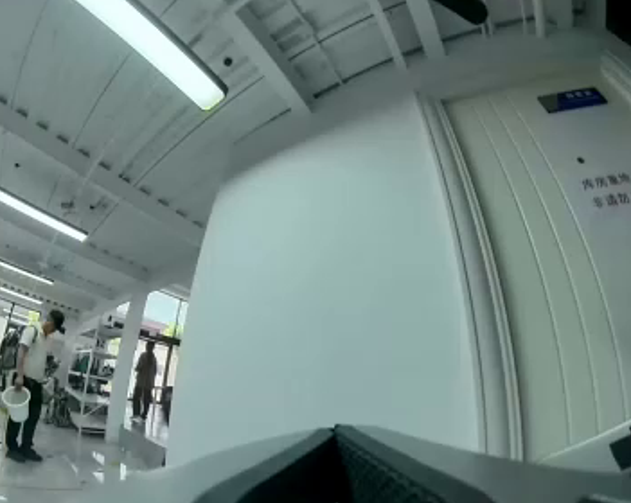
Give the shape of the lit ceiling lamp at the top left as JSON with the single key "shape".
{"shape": "long rectangle"}

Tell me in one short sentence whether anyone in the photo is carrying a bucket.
Yes, a person on the left is carrying a white bucket.

Judge whether point x=371, y=78 lies more than 80 cm away from the camera. Answer in JSON.
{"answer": true}

Judge whether the pale door at pixel x=570, y=282 lies more than 40 cm away from the camera. Answer in JSON.
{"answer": true}

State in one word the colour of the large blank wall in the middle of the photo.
White

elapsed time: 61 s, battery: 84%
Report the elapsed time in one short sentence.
The elapsed time is 61 s.

Is point x=542, y=453 nearer the camera than point x=473, y=54, or is it the reverse? Answer in JSON.
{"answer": "point x=542, y=453"}

need distance point x=421, y=198 to the pale door at pixel x=570, y=282
Answer in centimetres. Answer in JSON.
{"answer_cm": 56.8}

